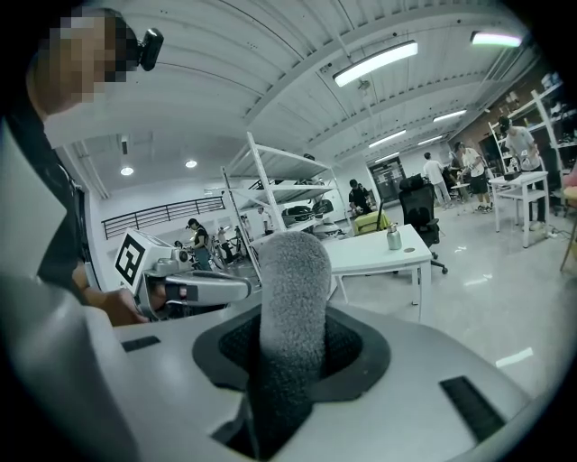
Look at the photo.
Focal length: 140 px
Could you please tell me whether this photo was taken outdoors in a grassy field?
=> No, it was taken indoors.
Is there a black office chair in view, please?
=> Yes, there is.
Which would the camera see as farther away: the spot at [391, 251] or the spot at [239, 210]? Tell me briefly.
=> The spot at [239, 210], it's more distant.
Where along the depth axis is the spot at [311, 122], counting from the camera (m)? Tell me briefly.
=> Maybe 2.41 m.
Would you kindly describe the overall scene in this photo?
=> This is a wide fisheye view of a bright, white workshop or lab with shelving, tables and a shiny floor. Several people are standing or working around the room, and a person at the left, whose face is pixelated, is close to the camera. In the foreground there is a pale device with a fuzzy grey upright piece in the middle.
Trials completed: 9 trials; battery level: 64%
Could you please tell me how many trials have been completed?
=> 9 trials have been completed.
Find which of the point at [292, 289] and the spot at [335, 147] lies farther from the camera. Tell me briefly.
=> Probably the spot at [335, 147].
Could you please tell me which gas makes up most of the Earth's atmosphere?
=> Nitrogen makes up most of the Earth's atmosphere.
